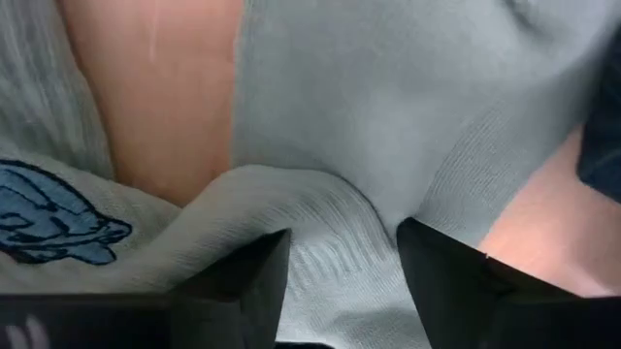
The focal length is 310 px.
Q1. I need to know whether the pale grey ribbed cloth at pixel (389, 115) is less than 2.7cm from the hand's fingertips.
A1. no

